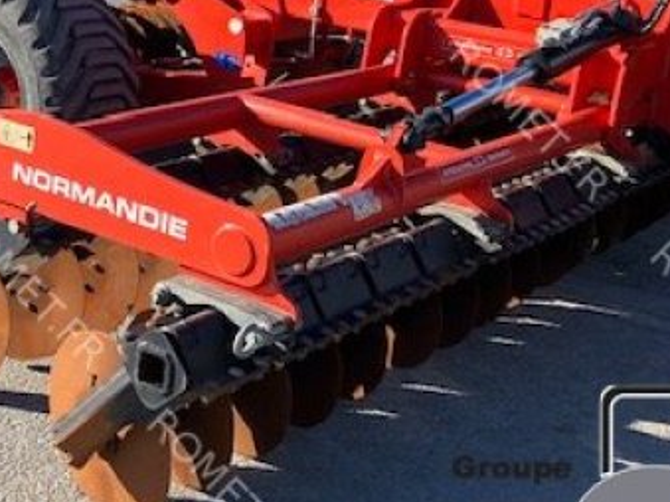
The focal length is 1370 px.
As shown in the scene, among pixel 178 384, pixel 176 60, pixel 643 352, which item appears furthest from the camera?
pixel 176 60

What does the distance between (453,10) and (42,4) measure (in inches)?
60.4

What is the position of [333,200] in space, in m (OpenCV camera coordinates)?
(-0.01, -0.12, 3.33)

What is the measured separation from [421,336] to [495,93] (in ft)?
2.57

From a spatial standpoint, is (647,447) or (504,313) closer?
(647,447)

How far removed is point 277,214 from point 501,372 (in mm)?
1419

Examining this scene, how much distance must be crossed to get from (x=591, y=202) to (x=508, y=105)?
2.47ft

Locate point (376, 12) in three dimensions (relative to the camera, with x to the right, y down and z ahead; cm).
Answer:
(16, -88, 509)

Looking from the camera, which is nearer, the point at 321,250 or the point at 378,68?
the point at 321,250

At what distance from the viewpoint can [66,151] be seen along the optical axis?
3399 millimetres

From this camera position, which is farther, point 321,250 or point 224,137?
point 224,137

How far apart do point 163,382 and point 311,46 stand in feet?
9.22

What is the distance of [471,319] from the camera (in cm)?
432

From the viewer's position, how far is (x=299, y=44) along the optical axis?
566 cm

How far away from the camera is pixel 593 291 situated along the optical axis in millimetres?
5163

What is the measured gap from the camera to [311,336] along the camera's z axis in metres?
3.17

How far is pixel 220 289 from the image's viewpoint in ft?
10.3

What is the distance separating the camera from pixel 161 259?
3607 mm

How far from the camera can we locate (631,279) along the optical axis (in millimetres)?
5326

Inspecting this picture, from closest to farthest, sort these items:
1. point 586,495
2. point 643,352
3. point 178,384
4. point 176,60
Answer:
point 178,384
point 586,495
point 643,352
point 176,60

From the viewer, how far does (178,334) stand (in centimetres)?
298

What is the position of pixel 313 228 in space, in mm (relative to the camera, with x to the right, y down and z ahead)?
(-52, -54, 3215)

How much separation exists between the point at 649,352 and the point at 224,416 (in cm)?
179
